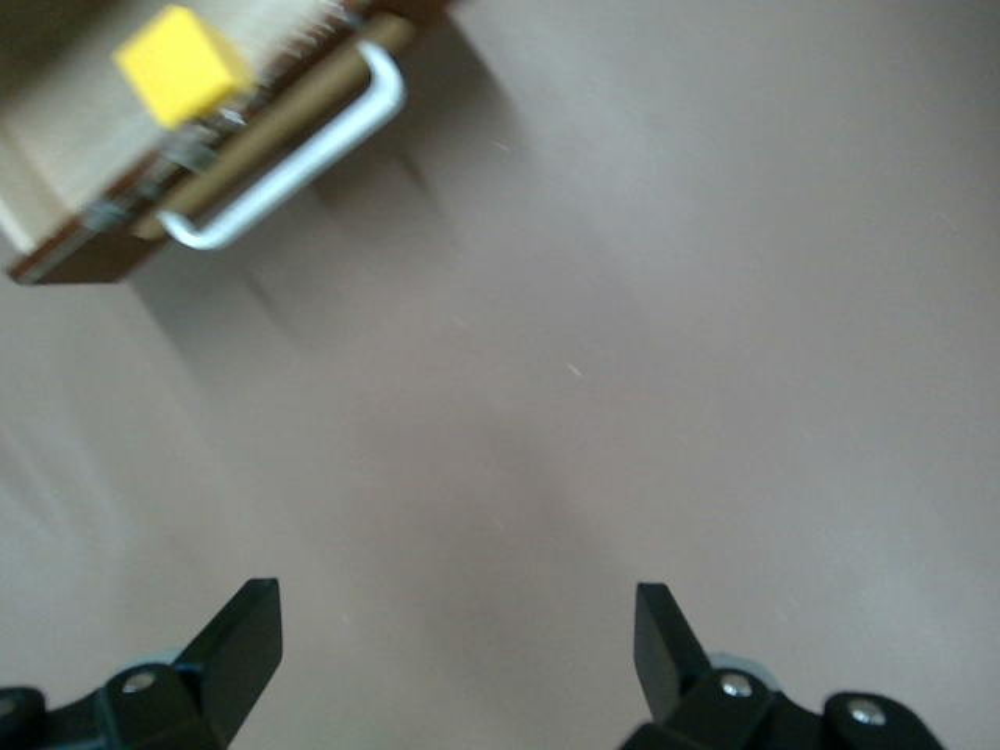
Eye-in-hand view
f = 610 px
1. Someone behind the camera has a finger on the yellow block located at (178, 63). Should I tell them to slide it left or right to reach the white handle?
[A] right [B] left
[A] right
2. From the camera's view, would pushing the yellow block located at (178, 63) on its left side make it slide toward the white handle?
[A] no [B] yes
[B] yes
